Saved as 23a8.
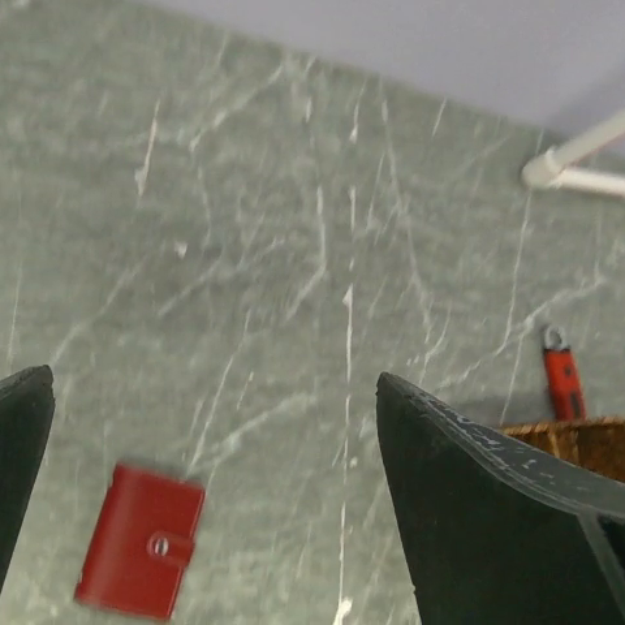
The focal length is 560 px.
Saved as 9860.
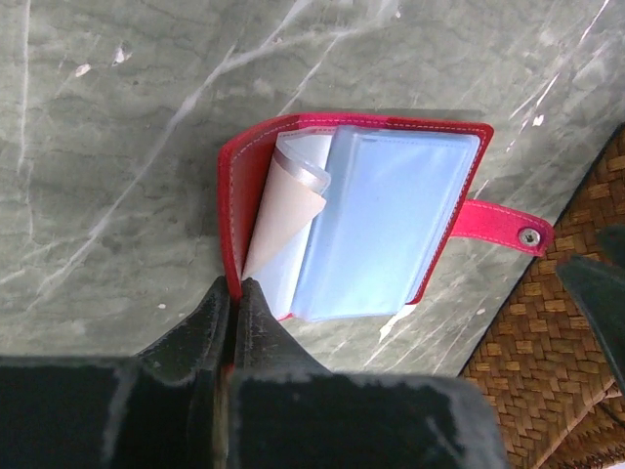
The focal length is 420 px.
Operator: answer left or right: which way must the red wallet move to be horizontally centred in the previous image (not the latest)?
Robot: right
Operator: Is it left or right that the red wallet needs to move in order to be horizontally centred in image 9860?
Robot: left
